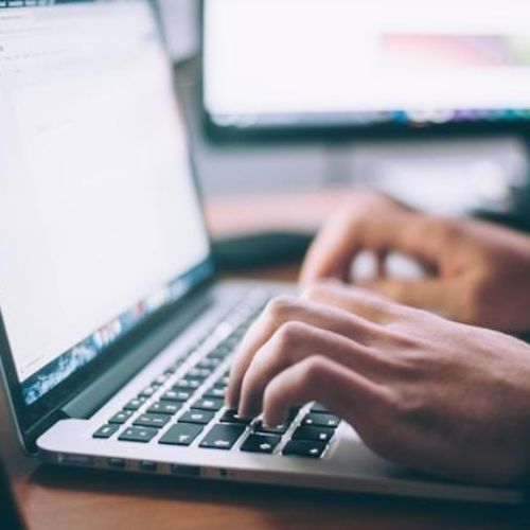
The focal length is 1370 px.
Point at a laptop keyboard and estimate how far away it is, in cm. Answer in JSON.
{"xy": [205, 407], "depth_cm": 65.4}
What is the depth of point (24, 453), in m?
0.631
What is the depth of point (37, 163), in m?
0.684
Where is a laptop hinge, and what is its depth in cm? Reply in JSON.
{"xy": [134, 360], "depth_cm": 73.2}
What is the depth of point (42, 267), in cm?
66.9
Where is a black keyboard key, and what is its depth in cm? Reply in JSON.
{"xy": [223, 437], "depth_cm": 62.2}
